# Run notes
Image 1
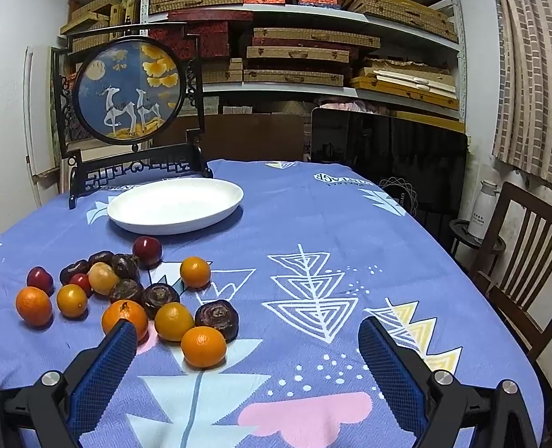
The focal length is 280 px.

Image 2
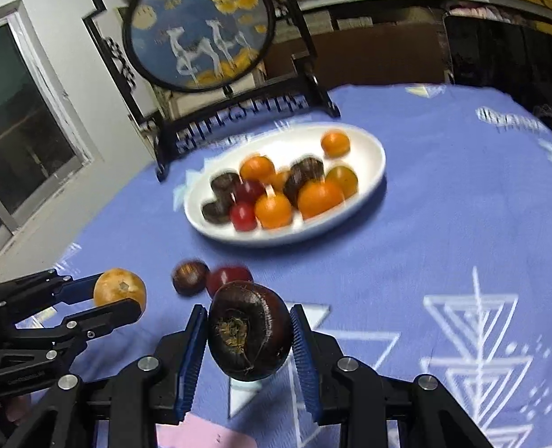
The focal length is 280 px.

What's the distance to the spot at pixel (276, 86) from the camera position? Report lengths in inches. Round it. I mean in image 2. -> 21 in
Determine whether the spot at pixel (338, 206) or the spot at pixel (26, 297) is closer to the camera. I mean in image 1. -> The spot at pixel (26, 297)
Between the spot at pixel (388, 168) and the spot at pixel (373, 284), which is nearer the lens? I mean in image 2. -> The spot at pixel (373, 284)
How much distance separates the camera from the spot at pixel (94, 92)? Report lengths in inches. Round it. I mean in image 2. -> 44 in
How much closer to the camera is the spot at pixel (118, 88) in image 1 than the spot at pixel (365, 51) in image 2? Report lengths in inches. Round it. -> 16 in
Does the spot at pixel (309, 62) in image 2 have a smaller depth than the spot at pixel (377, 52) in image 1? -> Yes
